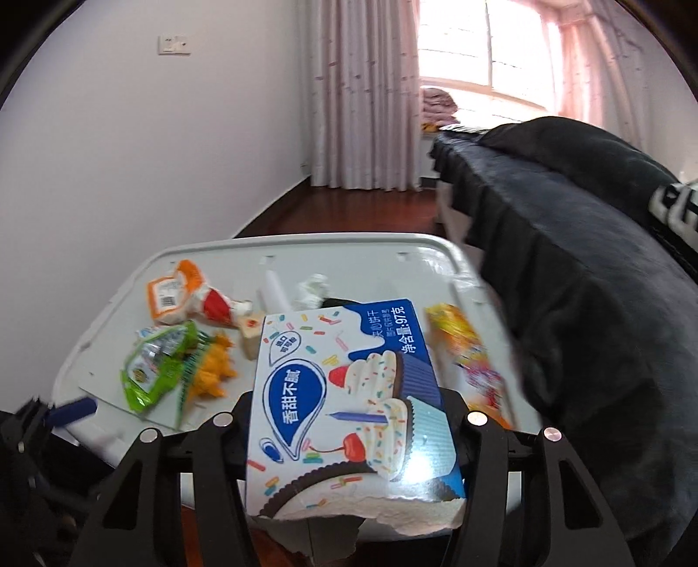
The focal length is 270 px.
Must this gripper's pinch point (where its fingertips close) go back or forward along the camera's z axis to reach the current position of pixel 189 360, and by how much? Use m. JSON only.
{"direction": "forward", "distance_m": 0.090}

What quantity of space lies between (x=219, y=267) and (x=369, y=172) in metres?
1.67

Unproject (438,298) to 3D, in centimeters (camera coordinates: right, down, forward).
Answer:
(11.6, -0.5, 34.6)

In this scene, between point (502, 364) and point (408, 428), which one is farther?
point (502, 364)

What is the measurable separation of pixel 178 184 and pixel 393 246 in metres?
0.81

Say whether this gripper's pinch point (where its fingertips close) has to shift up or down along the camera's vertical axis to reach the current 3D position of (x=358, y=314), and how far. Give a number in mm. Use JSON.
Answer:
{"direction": "up", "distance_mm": 32}

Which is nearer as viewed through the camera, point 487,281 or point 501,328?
point 501,328

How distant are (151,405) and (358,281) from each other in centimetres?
31.7

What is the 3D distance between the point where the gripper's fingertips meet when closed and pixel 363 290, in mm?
242

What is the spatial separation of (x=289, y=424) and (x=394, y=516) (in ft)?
0.12

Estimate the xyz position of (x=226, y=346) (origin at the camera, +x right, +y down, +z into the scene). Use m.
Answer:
(-0.131, 0.045, 0.256)

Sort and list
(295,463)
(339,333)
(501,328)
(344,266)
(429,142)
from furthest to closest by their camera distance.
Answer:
1. (429,142)
2. (344,266)
3. (501,328)
4. (339,333)
5. (295,463)

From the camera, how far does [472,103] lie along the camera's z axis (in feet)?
6.00

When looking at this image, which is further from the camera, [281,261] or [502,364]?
[281,261]

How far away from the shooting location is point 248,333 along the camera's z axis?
26.7 cm

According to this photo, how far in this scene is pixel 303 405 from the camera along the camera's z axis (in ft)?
0.23

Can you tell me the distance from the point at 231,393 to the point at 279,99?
170.5cm

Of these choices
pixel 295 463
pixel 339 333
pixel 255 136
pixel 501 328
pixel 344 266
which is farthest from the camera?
pixel 255 136

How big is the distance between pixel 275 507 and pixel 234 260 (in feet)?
1.52

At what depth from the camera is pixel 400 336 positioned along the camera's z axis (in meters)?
0.09

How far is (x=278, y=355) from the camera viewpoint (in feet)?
0.27

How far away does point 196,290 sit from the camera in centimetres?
33.0

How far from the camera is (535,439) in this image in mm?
62

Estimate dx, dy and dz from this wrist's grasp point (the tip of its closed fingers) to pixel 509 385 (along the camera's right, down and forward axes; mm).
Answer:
(156, 46, 96)

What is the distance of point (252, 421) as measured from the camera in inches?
2.71

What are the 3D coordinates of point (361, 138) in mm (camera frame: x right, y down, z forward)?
(72, -1160, 1636)

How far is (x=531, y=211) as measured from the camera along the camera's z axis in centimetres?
29.1
